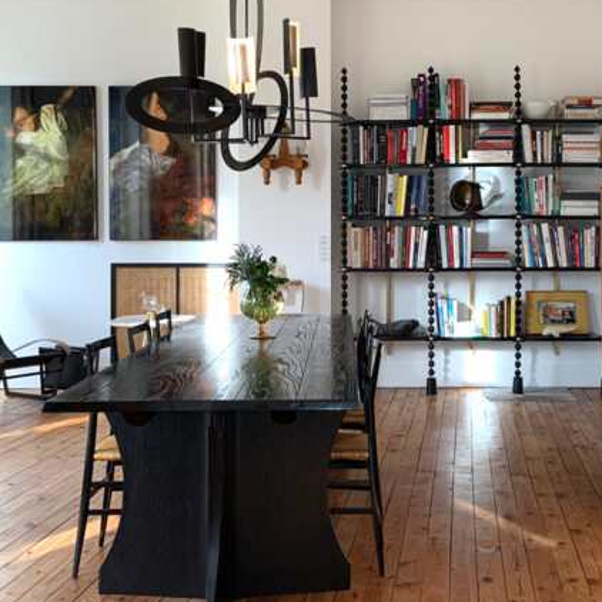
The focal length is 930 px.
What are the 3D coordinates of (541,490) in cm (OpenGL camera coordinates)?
(117, -92, -463)

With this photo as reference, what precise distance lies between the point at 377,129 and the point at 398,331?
158 cm

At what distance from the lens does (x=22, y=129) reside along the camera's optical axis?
737 cm

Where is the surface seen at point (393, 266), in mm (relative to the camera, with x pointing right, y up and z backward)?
(714, 273, -7279)

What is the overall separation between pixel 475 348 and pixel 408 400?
0.86 metres

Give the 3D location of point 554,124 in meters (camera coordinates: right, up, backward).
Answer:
(1.99, 1.38, -7.34)

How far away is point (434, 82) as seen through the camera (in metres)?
7.12

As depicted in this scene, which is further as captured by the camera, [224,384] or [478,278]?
[478,278]

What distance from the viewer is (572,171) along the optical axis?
7.45m

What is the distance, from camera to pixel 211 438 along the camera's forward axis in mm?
3008

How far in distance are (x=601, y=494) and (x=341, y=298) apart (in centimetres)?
328

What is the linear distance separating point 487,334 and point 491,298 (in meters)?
0.43

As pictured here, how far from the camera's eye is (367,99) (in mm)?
7492

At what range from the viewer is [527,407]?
22.2 ft

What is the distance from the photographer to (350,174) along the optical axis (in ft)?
23.8

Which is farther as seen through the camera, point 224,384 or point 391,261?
point 391,261

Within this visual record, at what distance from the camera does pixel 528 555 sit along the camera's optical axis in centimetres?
370

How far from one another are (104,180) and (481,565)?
4.87 meters

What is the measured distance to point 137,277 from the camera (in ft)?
24.5

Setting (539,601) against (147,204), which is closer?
(539,601)

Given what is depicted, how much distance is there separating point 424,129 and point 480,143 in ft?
1.43
